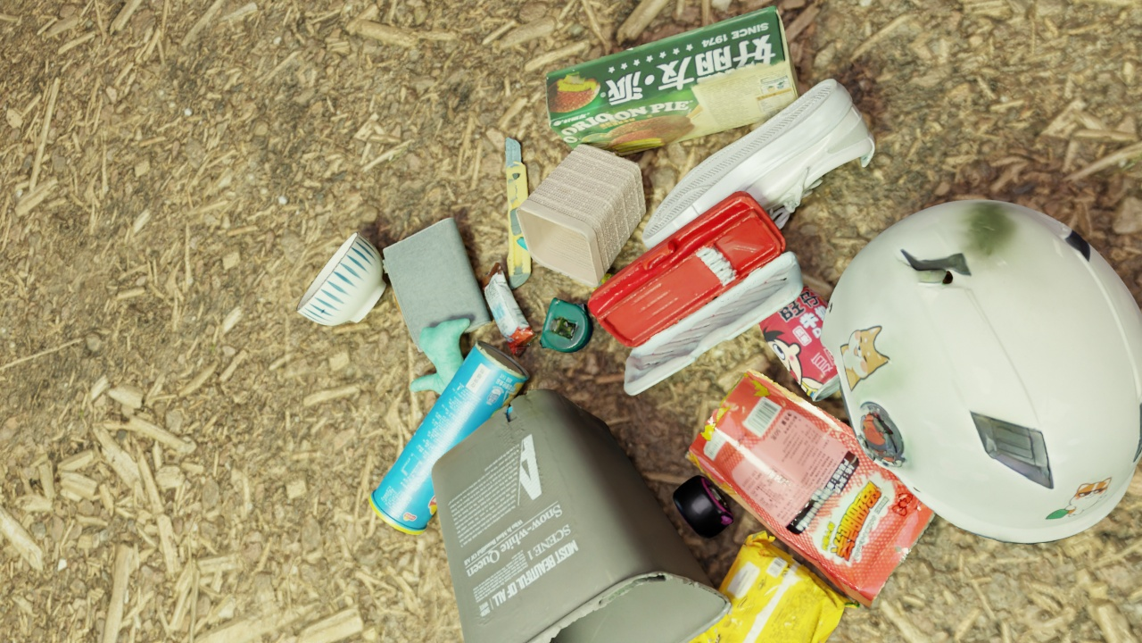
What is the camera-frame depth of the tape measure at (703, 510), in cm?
77.5
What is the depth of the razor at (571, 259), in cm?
89.2
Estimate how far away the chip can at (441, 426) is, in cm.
88.5
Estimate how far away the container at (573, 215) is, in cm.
84.7
